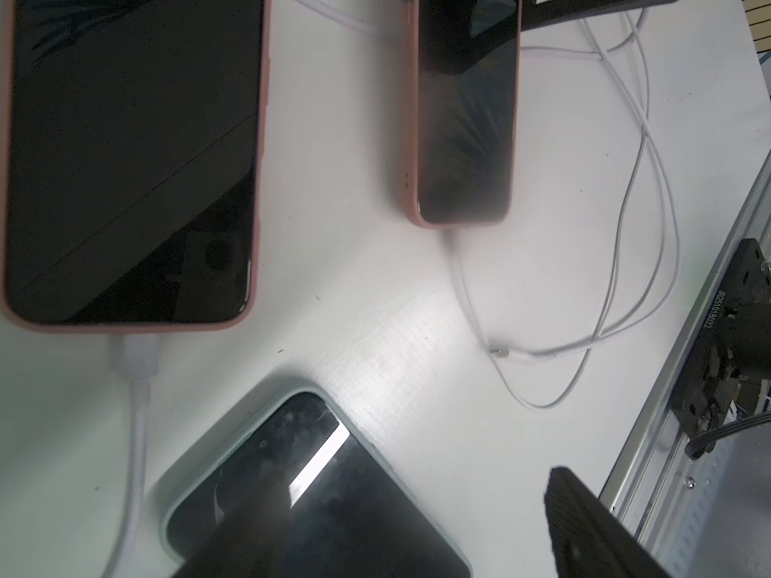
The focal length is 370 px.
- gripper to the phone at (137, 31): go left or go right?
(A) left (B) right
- A
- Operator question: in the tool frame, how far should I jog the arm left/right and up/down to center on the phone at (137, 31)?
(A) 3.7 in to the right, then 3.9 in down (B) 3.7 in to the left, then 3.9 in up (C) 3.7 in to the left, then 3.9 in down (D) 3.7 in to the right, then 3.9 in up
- B
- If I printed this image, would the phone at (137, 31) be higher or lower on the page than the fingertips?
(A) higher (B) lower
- A
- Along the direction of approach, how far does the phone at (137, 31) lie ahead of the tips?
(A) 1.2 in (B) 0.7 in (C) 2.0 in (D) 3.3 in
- D
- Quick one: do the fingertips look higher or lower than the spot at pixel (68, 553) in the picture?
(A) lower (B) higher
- B
